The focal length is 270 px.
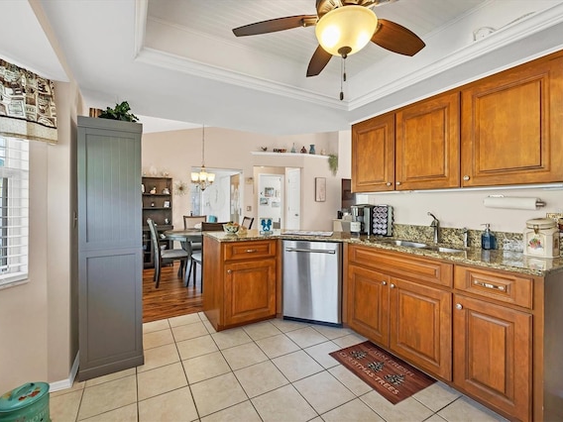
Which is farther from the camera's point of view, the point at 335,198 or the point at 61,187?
the point at 335,198

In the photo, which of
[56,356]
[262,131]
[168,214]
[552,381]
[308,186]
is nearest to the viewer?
[552,381]

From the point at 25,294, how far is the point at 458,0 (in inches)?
135

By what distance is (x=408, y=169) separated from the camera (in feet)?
8.28

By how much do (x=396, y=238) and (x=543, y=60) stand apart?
1.74 meters

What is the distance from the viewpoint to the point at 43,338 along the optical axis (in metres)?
1.80

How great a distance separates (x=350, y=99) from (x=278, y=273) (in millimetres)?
1933

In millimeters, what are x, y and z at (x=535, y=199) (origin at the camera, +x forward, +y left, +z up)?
(1908, -1715, 77)

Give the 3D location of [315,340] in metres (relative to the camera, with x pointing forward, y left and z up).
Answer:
(2.56, -0.32, -1.21)

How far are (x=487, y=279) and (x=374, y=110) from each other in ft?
6.01

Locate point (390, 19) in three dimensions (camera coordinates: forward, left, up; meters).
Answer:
(1.99, -0.78, 1.38)

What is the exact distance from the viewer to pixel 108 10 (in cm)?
135

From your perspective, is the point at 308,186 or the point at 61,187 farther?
the point at 308,186

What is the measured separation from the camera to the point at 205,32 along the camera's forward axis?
2.05 metres

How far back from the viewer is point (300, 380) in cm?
196

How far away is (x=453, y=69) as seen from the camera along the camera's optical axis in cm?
199

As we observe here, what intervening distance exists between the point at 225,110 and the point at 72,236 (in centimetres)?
177

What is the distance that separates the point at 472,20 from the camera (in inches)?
75.9

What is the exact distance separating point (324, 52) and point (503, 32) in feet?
3.39

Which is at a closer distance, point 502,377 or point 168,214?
point 502,377

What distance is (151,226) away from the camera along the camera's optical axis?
4.11 metres

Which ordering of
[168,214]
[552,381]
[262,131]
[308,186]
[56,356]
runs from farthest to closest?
[308,186], [168,214], [262,131], [56,356], [552,381]

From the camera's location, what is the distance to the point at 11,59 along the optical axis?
1563 millimetres
